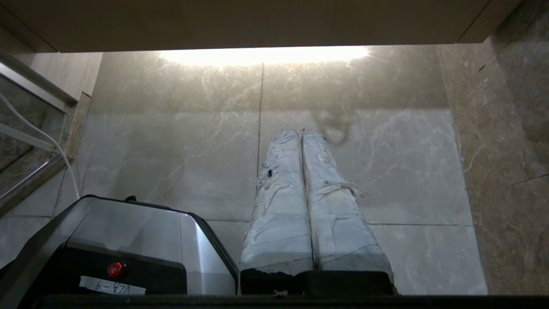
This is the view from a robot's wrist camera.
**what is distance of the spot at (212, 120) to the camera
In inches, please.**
about 33.8 in

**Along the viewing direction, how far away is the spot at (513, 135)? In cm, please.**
about 58.1 cm

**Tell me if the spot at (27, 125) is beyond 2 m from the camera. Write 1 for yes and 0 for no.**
0

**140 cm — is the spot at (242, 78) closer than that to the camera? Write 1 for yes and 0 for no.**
1

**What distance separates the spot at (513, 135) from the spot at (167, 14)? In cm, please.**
about 78.2 cm

